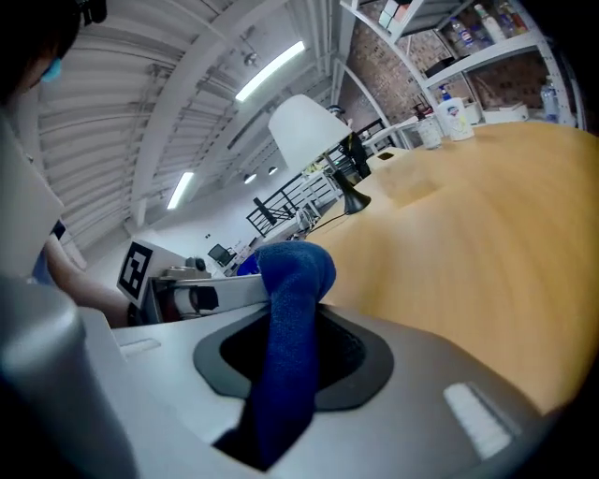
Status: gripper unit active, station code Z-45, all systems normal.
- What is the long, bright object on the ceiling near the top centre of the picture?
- It is a fluorescent-style strip light.
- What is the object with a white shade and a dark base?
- It is a table lamp.
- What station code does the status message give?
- The station code is Z-45.
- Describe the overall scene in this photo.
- A wide-angle view from a gripper shows a blue fabric item in front of a long wooden table in an industrial-style room. The room has a white ceiling with strip lights, a brick wall and shelves holding bottles. Part of a person is visible at the left edge.
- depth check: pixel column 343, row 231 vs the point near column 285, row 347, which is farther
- Pixel column 343, row 231.
